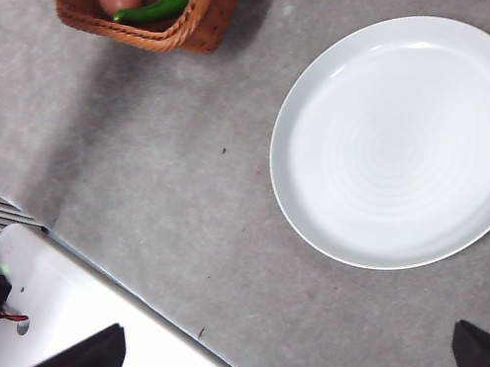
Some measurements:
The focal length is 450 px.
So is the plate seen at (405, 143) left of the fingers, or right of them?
right

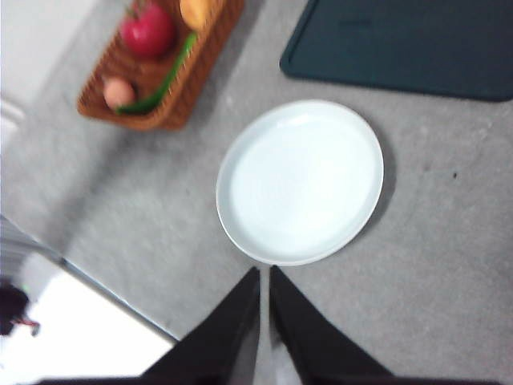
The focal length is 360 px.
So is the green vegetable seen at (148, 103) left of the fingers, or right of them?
left

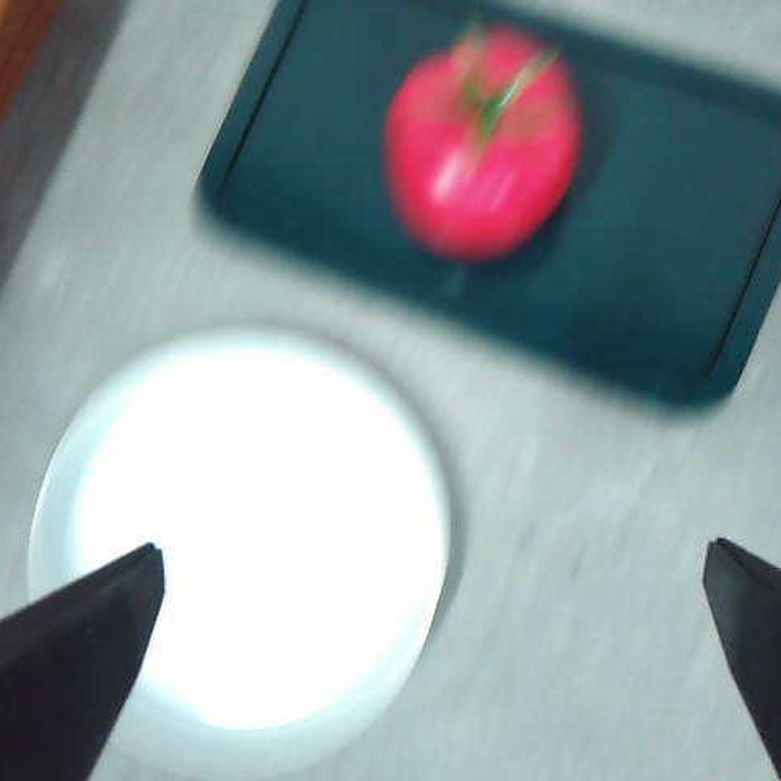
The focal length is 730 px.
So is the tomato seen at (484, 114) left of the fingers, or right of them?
right

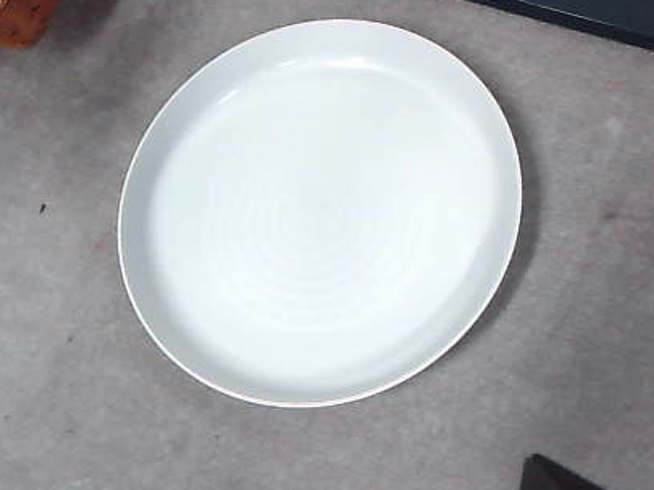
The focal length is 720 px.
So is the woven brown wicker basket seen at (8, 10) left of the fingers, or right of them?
left

